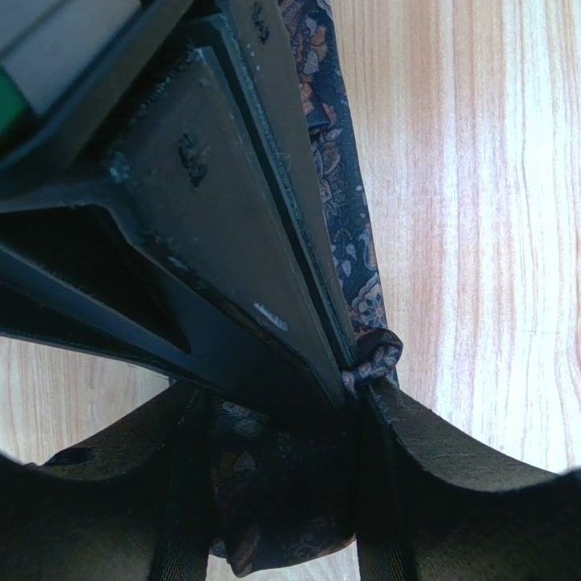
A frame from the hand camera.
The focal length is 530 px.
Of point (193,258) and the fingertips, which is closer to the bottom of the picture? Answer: the fingertips
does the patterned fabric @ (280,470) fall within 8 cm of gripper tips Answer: yes
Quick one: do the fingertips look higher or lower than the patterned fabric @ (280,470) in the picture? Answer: higher
